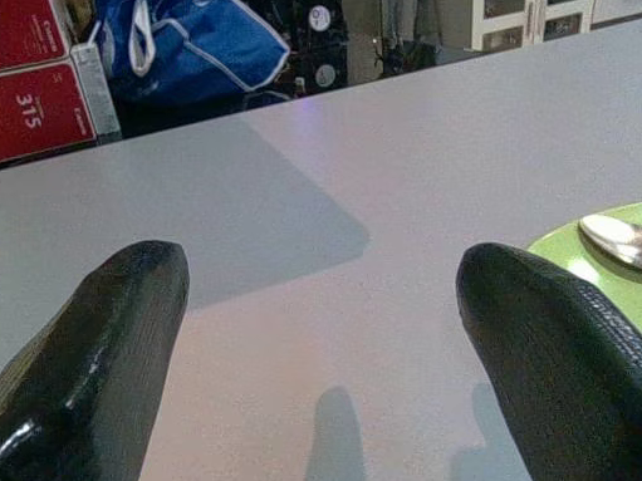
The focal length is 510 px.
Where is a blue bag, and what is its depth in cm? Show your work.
Location: (180, 43)
Edges: (98, 18), (259, 18)
Size in the image = 259 − 98 = 161 px
Actual size ≈ 23.8 cm
Distance = focal length × actual size / size in the image = 510 × 23.8 / 161 = 75.4 cm
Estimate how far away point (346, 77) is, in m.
1.06
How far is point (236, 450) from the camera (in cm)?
21.4
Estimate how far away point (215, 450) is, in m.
0.22
